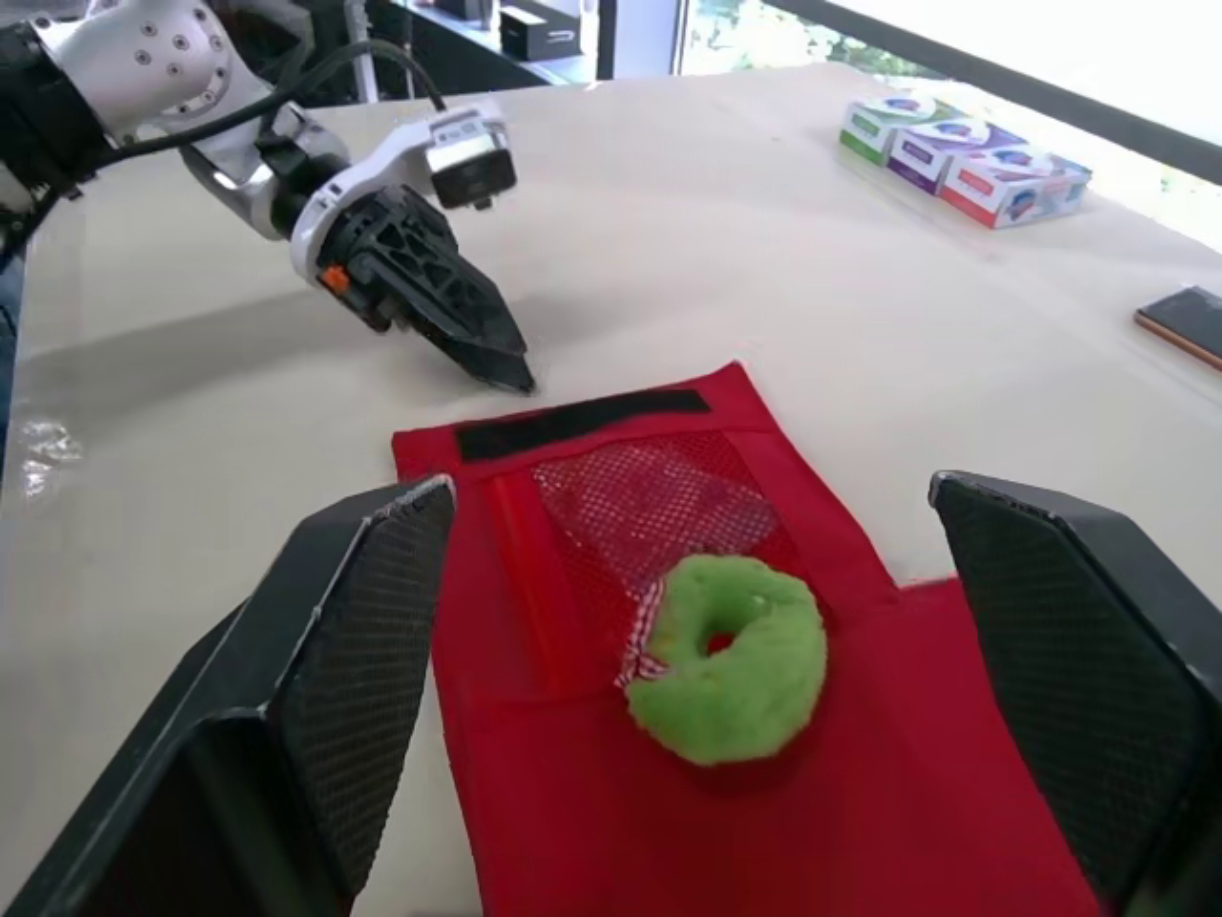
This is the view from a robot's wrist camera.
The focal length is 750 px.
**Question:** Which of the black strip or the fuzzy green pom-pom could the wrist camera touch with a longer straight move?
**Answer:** the black strip

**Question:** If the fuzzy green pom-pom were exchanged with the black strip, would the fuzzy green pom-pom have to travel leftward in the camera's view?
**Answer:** yes

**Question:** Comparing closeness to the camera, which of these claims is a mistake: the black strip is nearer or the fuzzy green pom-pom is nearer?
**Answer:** the black strip is nearer

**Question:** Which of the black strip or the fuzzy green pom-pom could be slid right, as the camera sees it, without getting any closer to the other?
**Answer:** the fuzzy green pom-pom

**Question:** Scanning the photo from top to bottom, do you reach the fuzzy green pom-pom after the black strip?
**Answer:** yes

